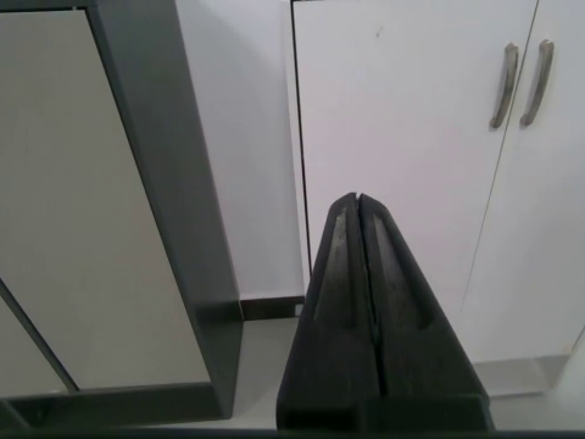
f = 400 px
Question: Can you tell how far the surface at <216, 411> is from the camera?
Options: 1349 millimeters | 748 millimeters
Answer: 748 millimeters

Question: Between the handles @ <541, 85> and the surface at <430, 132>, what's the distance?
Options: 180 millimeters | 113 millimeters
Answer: 113 millimeters

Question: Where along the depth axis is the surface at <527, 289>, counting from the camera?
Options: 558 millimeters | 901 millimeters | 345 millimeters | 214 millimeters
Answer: 558 millimeters

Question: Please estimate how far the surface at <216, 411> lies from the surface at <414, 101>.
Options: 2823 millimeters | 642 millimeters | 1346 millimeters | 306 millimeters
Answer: 642 millimeters

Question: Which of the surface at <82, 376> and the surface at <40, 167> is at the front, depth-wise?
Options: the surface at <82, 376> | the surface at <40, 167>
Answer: the surface at <40, 167>

